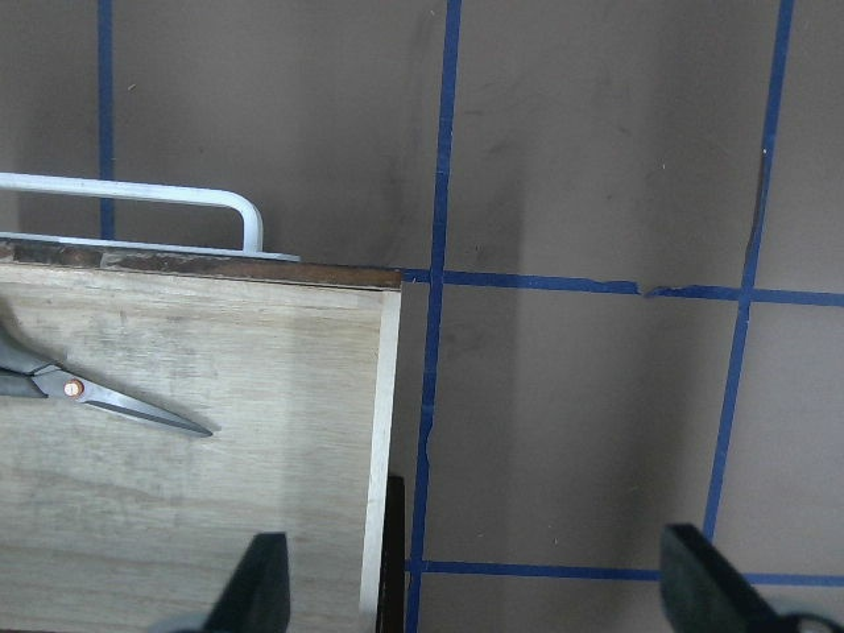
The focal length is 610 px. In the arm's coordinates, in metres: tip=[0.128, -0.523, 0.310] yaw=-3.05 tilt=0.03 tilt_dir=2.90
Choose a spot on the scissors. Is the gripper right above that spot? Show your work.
Scissors: pixel (30, 375)
Spot straight below the gripper: (431, 348)
Offset right in the image ~ -0.229 m
Offset up in the image ~ 0.011 m (as if seen from straight overhead; perspective puts the point's pixel below the landing spot)
Image right, in the arm's axes = (cos(yaw), sin(yaw)) = (cos(-3.05), sin(-3.05)) = (-0.996, -0.091)
Image up, in the arm's axes = (-sin(yaw), cos(yaw)) = (0.091, -0.996)
Move = offset right * image right + offset up * image up = -0.229 * (-0.996, -0.091) + 0.011 * (0.091, -0.996) = (0.229, 0.010) m
New position = tip + move = (0.128, -0.523) + (0.229, 0.010) = (0.357, -0.513) m
Length of the move = sqrt(0.229**2 + 0.010**2) = 0.229 m
Lined up (within 0.02 m)? 0.229 >= 0.02, so no
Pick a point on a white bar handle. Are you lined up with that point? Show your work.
White bar handle: pixel (9, 181)
Spot straight below the gripper: (431, 348)
Offset right in the image ~ -0.213 m
Offset up in the image ~ 0.115 m
Image right, in the arm's axes = (cos(yaw), sin(yaw)) = (cos(-3.05), sin(-3.05)) = (-0.996, -0.091)
Image up, in the arm's axes = (-sin(yaw), cos(yaw)) = (0.091, -0.996)
Move = offset right * image right + offset up * image up = -0.213 * (-0.996, -0.091) + 0.115 * (0.091, -0.996) = (0.223, -0.095) m
New position = tip + move = (0.128, -0.523) + (0.223, -0.095) = (0.351, -0.618) m
Length of the move = sqrt(0.223**2 + (-0.095)**2) = 0.242 m
Lined up (within 0.02 m)? 0.242 >= 0.02, so no
